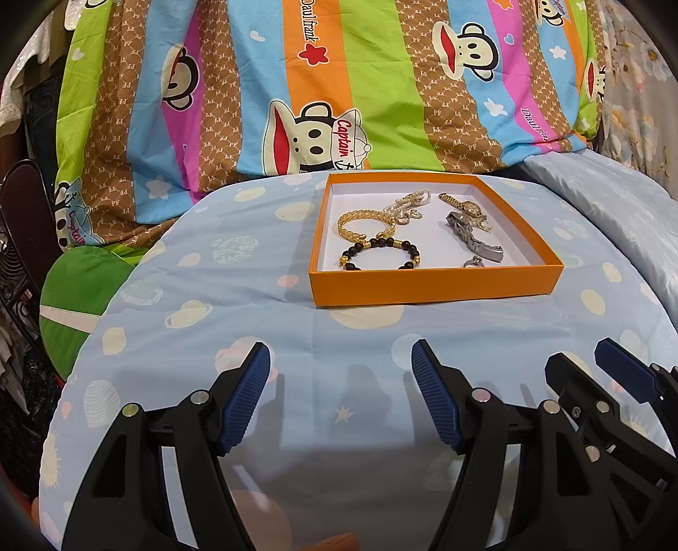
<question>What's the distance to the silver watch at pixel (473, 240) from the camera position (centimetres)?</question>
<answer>22.6</answer>
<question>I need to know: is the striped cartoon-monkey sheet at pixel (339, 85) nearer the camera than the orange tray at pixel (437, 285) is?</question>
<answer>no</answer>
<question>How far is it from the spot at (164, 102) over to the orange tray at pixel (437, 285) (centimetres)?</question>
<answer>67.5</answer>
